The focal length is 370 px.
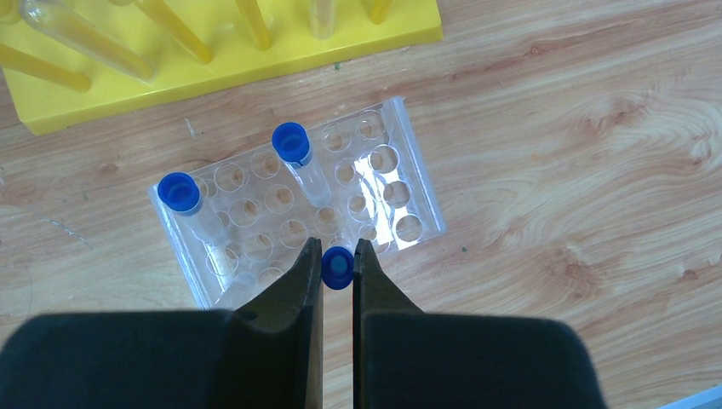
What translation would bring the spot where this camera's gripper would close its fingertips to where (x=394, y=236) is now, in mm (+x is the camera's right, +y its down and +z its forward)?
(29, 1, 75)

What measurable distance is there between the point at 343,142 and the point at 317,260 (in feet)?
0.369

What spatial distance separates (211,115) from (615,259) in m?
0.271

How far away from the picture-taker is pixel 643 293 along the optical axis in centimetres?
24.5

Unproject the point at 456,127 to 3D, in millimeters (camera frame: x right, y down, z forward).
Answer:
(61, -46, 223)

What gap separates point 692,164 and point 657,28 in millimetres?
92

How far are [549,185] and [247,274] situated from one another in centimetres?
19.5

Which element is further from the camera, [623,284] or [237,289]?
[623,284]

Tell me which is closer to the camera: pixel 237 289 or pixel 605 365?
pixel 237 289

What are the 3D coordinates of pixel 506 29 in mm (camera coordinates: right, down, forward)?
(91, -105, 222)

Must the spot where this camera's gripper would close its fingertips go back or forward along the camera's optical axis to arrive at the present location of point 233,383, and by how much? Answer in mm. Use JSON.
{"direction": "back", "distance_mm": 114}

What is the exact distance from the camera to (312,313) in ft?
0.251

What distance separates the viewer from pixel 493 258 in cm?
23.2

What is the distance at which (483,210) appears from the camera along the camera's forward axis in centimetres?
22.9

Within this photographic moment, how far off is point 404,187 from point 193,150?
125mm

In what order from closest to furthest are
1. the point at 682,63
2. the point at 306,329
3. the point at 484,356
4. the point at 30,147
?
the point at 484,356 < the point at 306,329 < the point at 30,147 < the point at 682,63

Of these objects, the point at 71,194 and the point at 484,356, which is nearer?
the point at 484,356

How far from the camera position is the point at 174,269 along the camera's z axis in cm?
21.3

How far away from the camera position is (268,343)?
4.4cm

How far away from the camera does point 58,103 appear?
0.187 metres

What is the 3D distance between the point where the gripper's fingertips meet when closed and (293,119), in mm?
99

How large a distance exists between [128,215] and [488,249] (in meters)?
0.216

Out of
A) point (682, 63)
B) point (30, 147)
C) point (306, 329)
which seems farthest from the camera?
point (682, 63)

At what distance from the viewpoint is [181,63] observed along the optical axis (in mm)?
193

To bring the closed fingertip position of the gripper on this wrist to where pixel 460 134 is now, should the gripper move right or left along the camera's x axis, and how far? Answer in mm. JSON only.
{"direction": "right", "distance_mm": 69}

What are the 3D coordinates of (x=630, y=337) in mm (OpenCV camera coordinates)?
(185, 92, 246)

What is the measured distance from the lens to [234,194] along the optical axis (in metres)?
0.211
